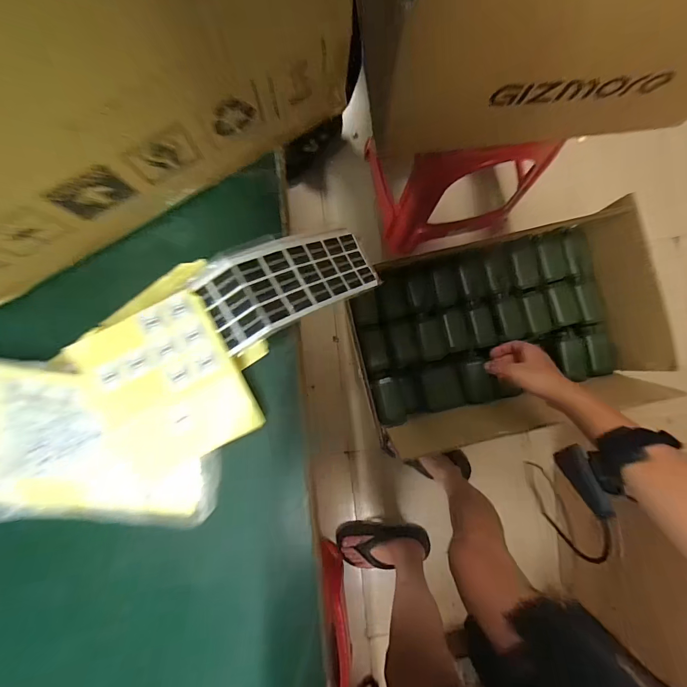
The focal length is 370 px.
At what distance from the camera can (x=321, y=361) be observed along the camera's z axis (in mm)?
1014

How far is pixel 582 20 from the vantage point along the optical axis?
662 mm

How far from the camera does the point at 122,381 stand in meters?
0.258

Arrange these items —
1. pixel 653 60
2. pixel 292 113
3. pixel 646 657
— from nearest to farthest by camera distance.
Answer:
1. pixel 292 113
2. pixel 653 60
3. pixel 646 657

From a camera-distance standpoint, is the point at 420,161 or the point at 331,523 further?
the point at 331,523

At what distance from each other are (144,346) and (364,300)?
52.9cm

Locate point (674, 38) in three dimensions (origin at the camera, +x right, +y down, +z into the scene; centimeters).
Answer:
(50.8, -46.8, 57.0)

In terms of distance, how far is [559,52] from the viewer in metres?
0.706

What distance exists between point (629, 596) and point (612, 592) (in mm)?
39

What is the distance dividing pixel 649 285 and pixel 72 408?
832mm

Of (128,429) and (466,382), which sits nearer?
(128,429)

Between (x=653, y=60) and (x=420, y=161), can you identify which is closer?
(x=653, y=60)

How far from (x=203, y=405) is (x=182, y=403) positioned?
0.048 ft

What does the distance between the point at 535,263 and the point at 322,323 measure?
0.527 metres

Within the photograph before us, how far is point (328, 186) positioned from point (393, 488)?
0.857 metres

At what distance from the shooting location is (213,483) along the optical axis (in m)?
0.278

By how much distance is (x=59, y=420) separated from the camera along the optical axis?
0.260 meters

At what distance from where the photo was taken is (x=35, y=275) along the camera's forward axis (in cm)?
29.0

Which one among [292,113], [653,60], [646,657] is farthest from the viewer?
[646,657]

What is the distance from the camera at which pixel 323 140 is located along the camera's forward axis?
0.997m

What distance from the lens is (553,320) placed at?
76.4cm

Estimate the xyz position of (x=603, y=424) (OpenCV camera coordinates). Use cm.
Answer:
(26.0, 8.1, 37.0)

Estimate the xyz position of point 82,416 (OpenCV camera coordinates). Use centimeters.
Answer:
(-18.5, 5.2, 26.3)
